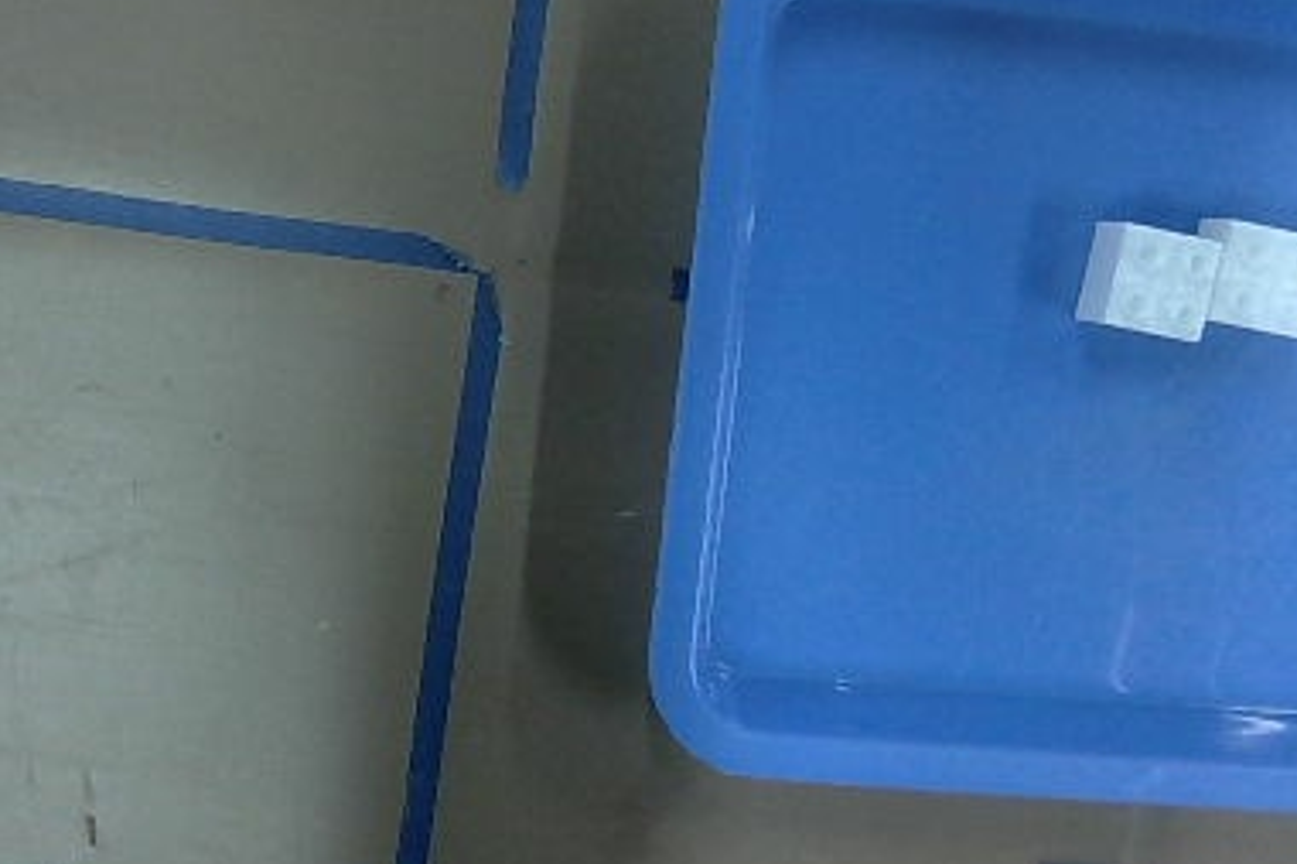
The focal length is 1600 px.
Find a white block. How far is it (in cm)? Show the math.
Position in the image: (1148, 278)
Endpoints: (1139, 328), (1160, 232)
Span in pixels = sqrt((1160 - 1139)^2 + (328 - 232)^2) = 98 px
Physical span: about 2.9 cm
Depth = focal length * physical span / span in pixels = 1600 * 2.9 / 98 = 47.3 cm
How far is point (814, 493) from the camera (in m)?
0.487
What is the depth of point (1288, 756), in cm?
47.2
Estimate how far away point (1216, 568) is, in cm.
49.8
